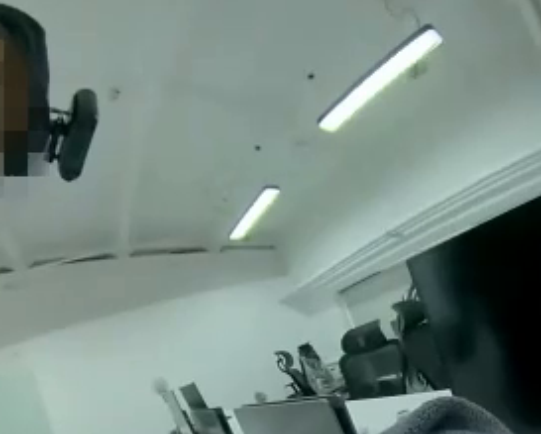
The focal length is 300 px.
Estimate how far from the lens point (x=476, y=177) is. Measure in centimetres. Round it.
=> Roughly 237 cm from the viewpoint.
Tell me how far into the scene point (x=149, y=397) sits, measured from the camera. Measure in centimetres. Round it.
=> Approximately 325 cm.
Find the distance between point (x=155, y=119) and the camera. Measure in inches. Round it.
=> 107 in from the camera.
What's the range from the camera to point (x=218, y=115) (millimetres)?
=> I'd say 2839 mm.
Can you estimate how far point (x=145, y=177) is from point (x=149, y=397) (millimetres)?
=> Just about 2416 mm.
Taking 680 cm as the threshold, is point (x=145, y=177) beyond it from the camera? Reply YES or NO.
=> NO
